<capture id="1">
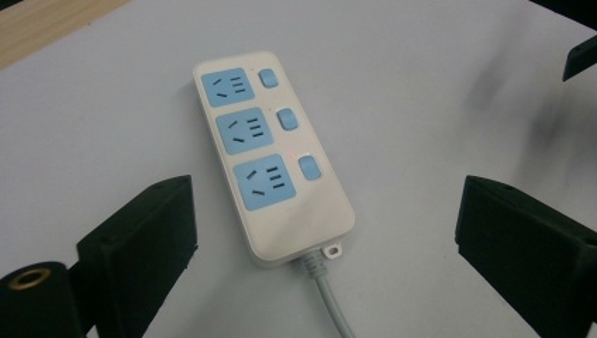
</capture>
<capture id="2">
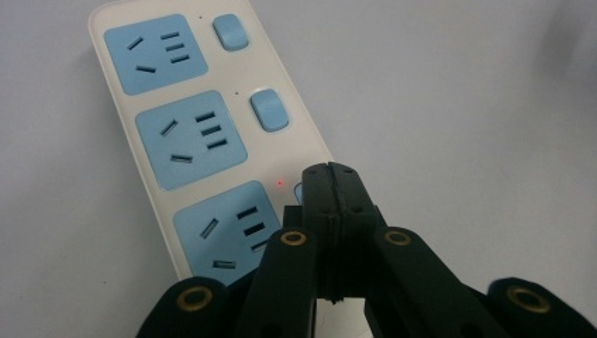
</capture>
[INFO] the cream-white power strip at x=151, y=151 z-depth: 11.5 centimetres
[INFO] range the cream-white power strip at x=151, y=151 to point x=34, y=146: 6.6 centimetres
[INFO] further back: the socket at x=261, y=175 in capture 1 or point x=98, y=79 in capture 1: Point x=98, y=79 in capture 1
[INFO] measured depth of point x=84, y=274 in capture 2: 12.3 centimetres
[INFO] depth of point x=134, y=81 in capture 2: 12.2 centimetres
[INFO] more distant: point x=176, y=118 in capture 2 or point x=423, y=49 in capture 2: Point x=423, y=49 in capture 2
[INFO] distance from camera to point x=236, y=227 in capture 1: 21.6 centimetres
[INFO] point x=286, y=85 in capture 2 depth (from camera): 13.5 centimetres
